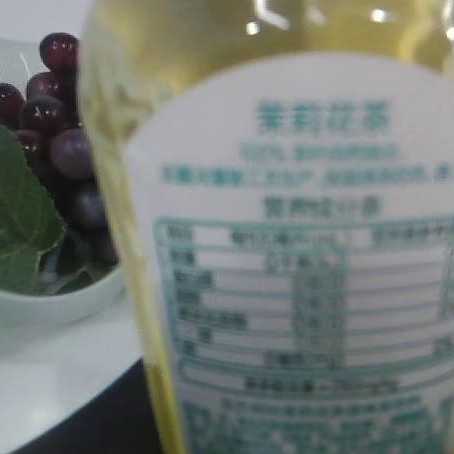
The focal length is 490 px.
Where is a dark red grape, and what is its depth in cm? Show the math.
Position in the image: (71, 152)
Edge pixels: (68, 129), (73, 178)
Apparent size = √((73 - 68)² + (178 - 129)²) = 49 px
Physical size ≈ 1.8 cm
Distance = focal length × physical size / apparent size = 490 × 1.8 / 49 = 18.0 cm
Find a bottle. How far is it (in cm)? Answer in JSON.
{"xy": [317, 164], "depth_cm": 5.0}
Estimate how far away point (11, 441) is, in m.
0.15
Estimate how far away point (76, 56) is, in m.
0.22
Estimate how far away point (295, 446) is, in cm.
6.7
